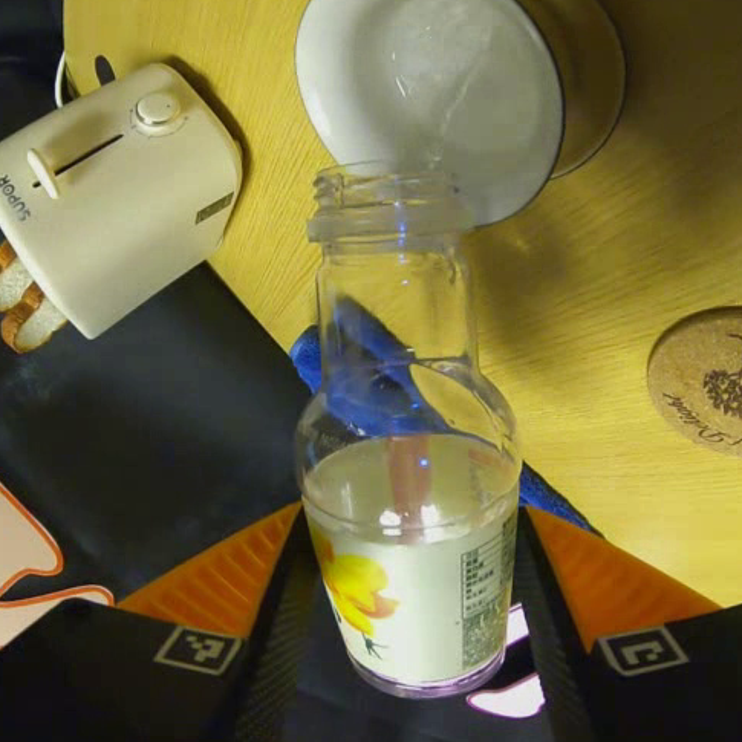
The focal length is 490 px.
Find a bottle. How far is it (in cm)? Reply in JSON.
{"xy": [409, 462], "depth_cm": 9.8}
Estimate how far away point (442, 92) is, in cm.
12.6
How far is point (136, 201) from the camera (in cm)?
24.0
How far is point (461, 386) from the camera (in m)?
0.105
